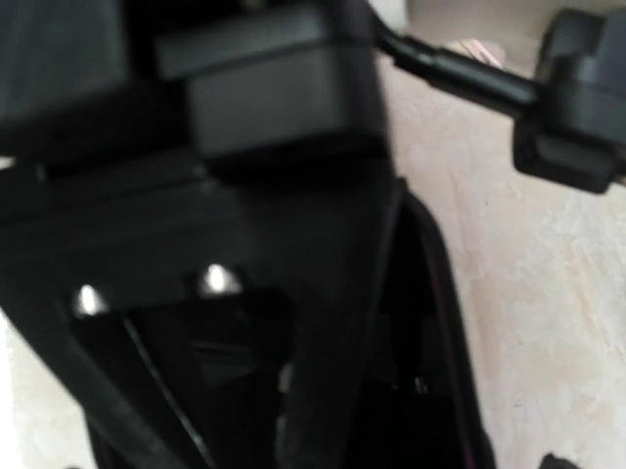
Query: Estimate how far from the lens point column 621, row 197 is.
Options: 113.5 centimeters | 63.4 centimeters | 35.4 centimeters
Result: 35.4 centimeters
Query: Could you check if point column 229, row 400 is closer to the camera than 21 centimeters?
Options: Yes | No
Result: Yes
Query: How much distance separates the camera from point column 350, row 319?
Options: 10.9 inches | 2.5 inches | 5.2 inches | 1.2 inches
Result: 2.5 inches
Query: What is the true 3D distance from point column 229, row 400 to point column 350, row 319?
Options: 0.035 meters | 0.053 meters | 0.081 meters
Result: 0.035 meters
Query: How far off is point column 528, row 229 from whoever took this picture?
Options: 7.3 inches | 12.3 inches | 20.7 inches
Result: 12.3 inches
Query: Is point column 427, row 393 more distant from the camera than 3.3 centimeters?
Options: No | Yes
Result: Yes
